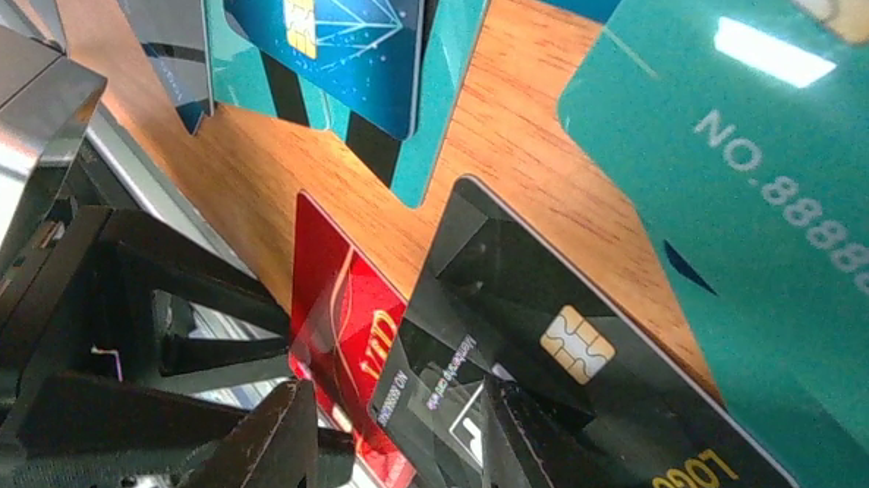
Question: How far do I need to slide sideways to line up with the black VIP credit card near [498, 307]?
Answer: 1.5 cm right

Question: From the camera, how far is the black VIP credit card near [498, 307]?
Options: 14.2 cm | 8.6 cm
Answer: 8.6 cm

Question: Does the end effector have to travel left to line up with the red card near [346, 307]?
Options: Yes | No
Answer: Yes

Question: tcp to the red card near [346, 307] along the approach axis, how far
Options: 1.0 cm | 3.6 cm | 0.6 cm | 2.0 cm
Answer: 3.6 cm

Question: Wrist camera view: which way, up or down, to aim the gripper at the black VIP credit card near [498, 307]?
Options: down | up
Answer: up

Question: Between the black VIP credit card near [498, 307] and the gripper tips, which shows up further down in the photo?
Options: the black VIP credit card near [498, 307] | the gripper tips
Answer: the gripper tips

